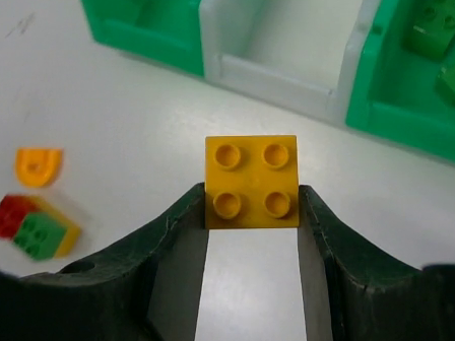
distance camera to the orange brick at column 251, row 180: 13.2 centimeters
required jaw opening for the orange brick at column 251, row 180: 3.0 centimeters
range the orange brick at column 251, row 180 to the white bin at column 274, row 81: 18.2 centimeters
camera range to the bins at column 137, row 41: 34.4 centimeters
